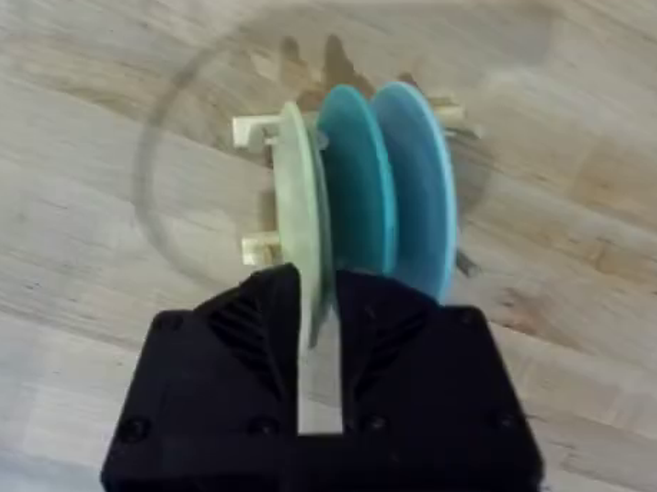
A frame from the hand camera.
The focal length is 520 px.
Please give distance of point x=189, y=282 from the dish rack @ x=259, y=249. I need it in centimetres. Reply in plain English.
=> As the crow flies, point x=189, y=282 to the dish rack @ x=259, y=249 is 5.1 cm.
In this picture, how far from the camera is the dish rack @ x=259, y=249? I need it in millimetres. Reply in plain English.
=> From the viewpoint of this photo, the dish rack @ x=259, y=249 is 296 mm away.
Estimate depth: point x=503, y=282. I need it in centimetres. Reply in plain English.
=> The camera is separated from point x=503, y=282 by 34.0 cm.
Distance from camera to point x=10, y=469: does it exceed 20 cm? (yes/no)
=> yes
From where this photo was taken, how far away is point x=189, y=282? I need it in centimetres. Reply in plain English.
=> Relative to the camera, point x=189, y=282 sits at a depth of 31.3 cm.
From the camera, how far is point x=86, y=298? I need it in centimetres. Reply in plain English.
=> Point x=86, y=298 lies at roughly 30.8 cm from the camera.
